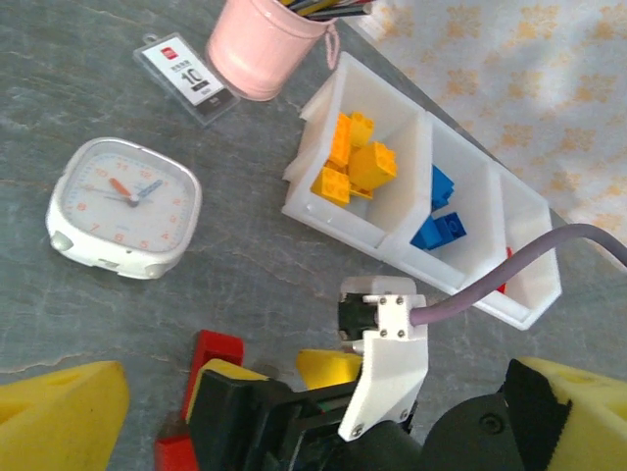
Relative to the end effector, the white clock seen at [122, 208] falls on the left.
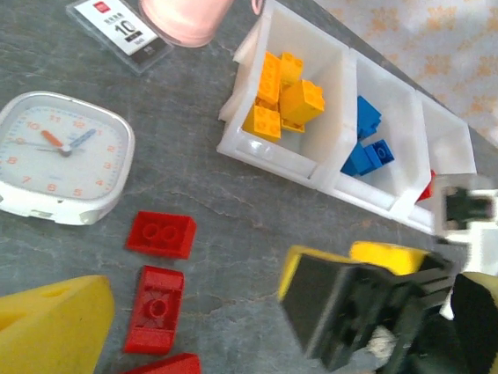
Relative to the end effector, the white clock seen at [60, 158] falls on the left.
